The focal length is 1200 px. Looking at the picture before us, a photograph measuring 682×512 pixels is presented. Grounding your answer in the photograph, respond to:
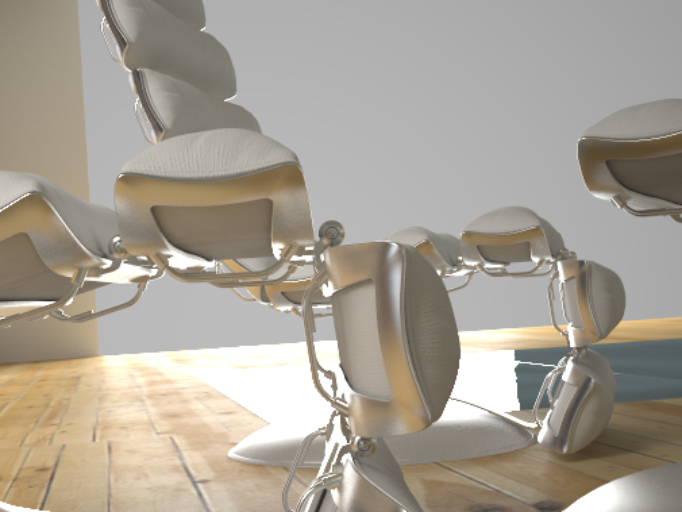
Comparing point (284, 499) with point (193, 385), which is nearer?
point (284, 499)

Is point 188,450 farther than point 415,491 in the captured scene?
Yes

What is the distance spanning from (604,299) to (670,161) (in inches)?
28.5

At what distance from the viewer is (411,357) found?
30.3 inches

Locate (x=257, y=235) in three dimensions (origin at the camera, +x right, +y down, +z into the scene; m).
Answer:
(-0.06, -0.01, 0.85)

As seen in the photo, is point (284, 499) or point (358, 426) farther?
point (284, 499)

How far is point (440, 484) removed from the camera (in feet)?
5.47

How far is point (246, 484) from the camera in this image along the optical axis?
176 centimetres

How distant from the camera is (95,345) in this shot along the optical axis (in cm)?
736

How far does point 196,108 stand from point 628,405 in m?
1.16

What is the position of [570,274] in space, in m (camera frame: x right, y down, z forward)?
(0.34, 0.03, 1.82)

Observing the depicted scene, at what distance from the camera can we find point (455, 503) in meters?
1.51

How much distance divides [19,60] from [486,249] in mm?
6047

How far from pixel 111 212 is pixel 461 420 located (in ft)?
3.40

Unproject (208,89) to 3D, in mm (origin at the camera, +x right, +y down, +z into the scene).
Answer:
(-265, -332, 2388)

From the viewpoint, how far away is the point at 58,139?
24.2 feet

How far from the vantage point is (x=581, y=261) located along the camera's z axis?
1.80 metres

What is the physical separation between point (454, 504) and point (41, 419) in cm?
182

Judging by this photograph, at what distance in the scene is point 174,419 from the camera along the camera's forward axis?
2.86 meters

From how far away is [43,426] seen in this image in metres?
2.87

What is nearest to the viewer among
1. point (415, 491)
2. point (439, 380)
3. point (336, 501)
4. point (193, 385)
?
point (439, 380)

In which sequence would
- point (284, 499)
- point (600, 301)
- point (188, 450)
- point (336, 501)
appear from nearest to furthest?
point (336, 501) → point (284, 499) → point (600, 301) → point (188, 450)

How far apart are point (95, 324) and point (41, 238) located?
6.73 m
